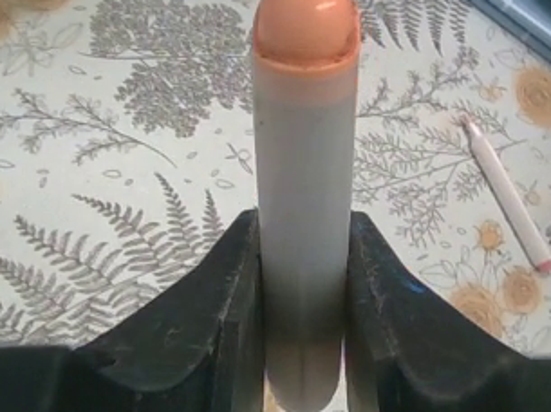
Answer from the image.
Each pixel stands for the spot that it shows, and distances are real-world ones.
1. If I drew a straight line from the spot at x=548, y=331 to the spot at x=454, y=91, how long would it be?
The spot at x=548, y=331 and the spot at x=454, y=91 sit about 6.4 in from each other.
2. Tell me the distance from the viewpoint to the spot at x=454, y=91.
The camera sees the spot at x=454, y=91 at a depth of 18.1 in.
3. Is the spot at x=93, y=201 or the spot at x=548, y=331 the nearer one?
Between the spot at x=93, y=201 and the spot at x=548, y=331, the one that comes first in depth is the spot at x=93, y=201.
